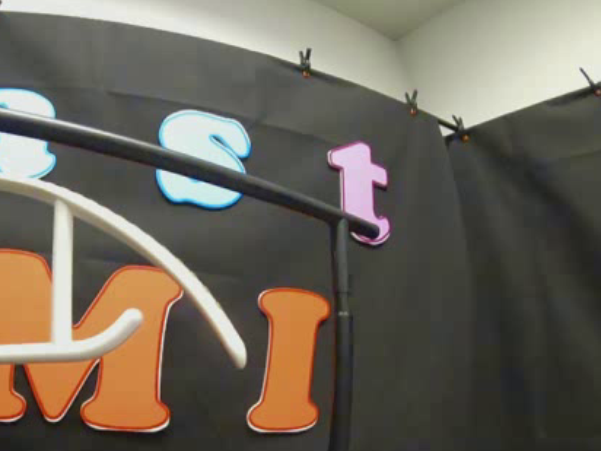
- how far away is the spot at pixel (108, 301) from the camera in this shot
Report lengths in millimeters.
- 745 mm
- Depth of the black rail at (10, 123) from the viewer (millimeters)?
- 253 mm
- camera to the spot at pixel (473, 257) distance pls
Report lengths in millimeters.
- 1368 mm
